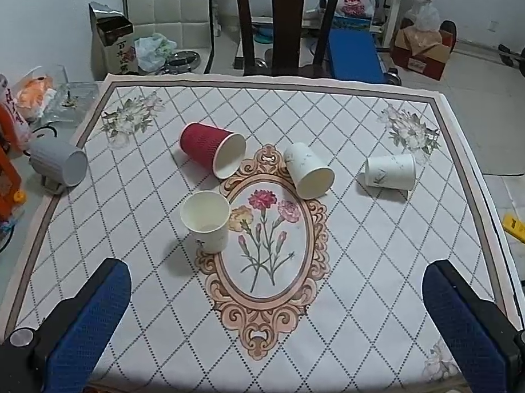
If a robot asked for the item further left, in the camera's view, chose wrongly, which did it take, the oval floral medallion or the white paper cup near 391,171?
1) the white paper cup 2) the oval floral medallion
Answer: 1
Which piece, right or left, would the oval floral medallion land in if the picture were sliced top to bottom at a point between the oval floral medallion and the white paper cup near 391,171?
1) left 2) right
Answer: 1
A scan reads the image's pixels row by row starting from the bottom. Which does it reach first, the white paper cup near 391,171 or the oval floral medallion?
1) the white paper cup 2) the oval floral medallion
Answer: 2
